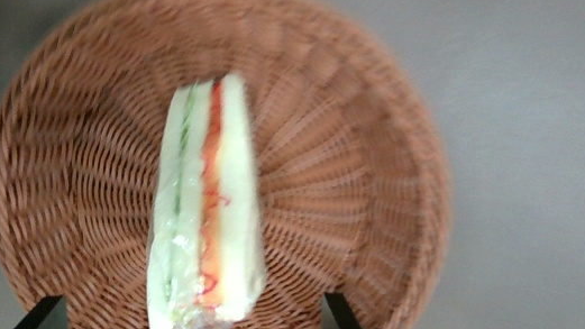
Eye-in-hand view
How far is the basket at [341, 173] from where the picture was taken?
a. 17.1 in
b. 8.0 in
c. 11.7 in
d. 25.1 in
c
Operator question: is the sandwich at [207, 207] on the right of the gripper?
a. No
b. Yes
a
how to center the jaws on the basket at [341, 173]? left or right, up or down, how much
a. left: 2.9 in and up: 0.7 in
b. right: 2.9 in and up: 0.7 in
b
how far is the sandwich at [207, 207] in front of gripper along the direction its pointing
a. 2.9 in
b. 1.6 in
a
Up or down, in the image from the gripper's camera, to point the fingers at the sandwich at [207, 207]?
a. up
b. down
a
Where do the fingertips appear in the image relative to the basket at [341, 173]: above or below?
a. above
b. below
b
